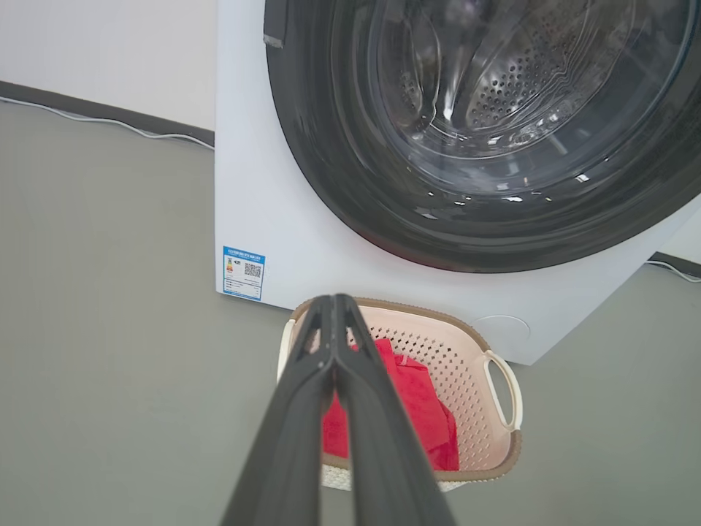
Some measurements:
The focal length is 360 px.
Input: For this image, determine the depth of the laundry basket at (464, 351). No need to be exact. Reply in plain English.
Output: The camera is separated from the laundry basket at (464, 351) by 57cm.
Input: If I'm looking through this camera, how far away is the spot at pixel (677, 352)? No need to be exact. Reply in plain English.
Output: The depth of the spot at pixel (677, 352) is 93cm.
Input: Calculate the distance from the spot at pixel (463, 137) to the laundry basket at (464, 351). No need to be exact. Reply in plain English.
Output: The spot at pixel (463, 137) and the laundry basket at (464, 351) sit about 32cm from each other.
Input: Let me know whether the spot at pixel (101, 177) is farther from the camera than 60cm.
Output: Yes.
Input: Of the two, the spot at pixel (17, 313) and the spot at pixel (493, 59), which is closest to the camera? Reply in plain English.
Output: Between the spot at pixel (17, 313) and the spot at pixel (493, 59), the one closer to the camera is the spot at pixel (493, 59).
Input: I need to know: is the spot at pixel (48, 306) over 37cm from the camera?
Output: Yes.
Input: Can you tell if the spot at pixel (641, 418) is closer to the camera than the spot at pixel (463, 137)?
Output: No.
